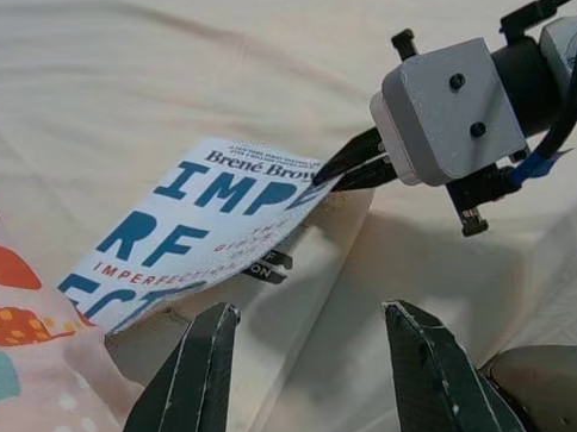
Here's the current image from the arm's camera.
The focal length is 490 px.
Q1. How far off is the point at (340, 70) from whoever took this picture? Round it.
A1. I'd estimate 48 cm.

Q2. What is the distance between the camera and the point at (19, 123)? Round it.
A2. Depth: 41 cm.

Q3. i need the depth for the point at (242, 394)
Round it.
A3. 23 cm from the camera.

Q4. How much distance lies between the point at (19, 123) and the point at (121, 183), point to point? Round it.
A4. Roughly 13 cm in a straight line.

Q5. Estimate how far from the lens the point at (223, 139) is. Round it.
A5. 39 cm, roughly.

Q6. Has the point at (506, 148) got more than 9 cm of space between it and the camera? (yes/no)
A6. Yes

